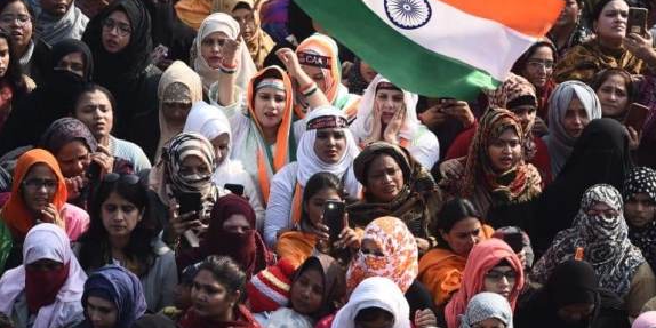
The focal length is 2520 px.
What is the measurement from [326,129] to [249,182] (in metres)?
0.55

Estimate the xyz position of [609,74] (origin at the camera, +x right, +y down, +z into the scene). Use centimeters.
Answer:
(153, -48, 1369)

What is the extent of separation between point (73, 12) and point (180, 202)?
227 centimetres

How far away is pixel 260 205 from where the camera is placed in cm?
1275

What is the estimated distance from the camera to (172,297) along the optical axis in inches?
459

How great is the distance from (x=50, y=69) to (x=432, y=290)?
8.30 ft

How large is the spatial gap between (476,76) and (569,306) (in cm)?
124

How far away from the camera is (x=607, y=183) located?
1274 centimetres

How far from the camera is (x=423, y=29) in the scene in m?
12.0

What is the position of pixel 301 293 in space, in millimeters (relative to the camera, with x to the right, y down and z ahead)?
(-123, 591, 11546)

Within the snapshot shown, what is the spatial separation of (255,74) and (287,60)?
0.20m

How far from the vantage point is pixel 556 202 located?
12756mm

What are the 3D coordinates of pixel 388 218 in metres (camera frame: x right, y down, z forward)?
(0.28, 0.26, 11.80)

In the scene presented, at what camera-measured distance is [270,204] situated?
12525mm

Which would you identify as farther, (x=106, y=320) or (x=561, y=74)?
(x=561, y=74)

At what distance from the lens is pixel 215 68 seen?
13625 mm

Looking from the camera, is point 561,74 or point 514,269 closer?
point 514,269

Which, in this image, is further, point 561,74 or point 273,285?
point 561,74

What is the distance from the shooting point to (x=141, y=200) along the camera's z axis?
38.5 feet

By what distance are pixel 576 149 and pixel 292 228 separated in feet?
5.23

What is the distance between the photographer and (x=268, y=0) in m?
15.0
